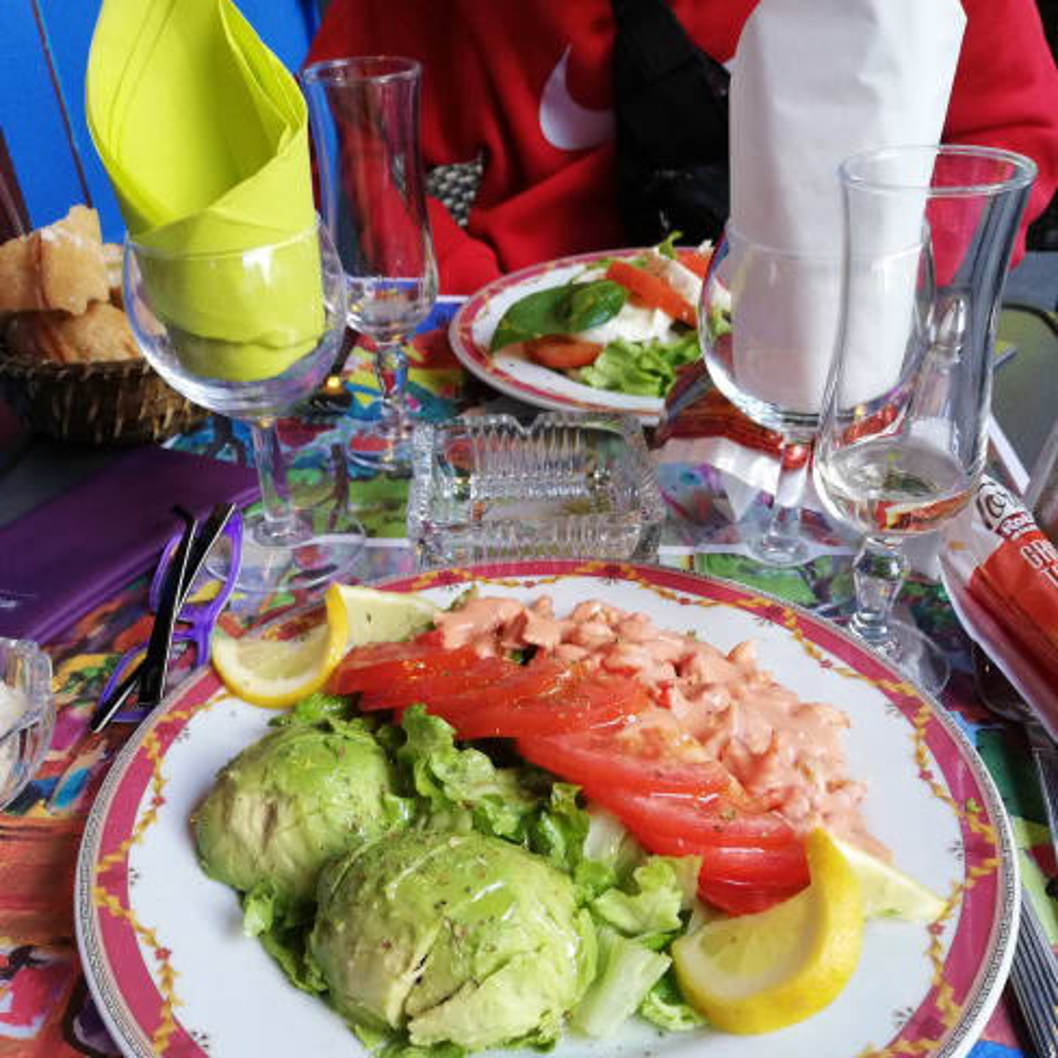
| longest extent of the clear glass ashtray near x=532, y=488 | 3.9 inches |
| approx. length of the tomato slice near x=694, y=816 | 2.4 inches |
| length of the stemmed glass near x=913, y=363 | 6.5 inches |
